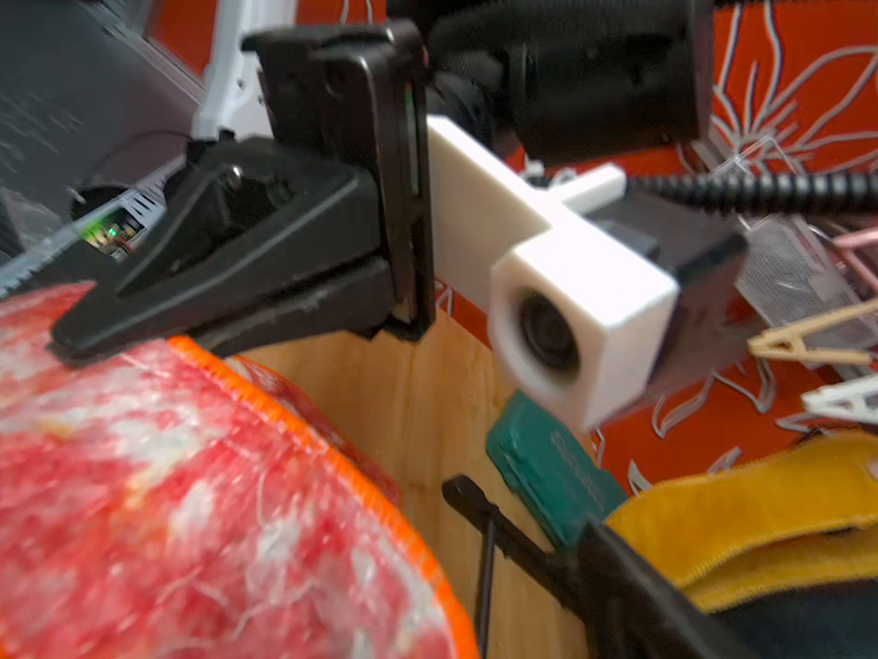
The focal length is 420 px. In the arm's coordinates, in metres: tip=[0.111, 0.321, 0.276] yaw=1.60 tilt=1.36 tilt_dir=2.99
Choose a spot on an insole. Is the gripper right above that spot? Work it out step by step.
Insole: pixel (129, 498)
Spot straight below the gripper: (395, 549)
Offset right in the picture ≈ -0.053 m
Offset up in the picture ≈ 0.004 m
Picture right, in the arm's axes = (cos(yaw), sin(yaw)) = (cos(1.60), sin(1.60)) = (-0.029, 1.000)
Picture up, in the arm's axes = (-sin(yaw), cos(yaw)) = (-1.000, -0.029)
Move = offset right × picture right + offset up × picture up = -0.053 × (-0.029, 1.000) + 0.004 × (-1.000, -0.029) = (-0.002, -0.053) m
Goal = tip + move = (0.111, 0.321) + (-0.002, -0.053) = (0.109, 0.268) m
Distance to move = √((-0.002)² + (-0.053)²) = 0.053 m
Lined up (within 0.02 m)? 0.053 ≥ 0.02, so no
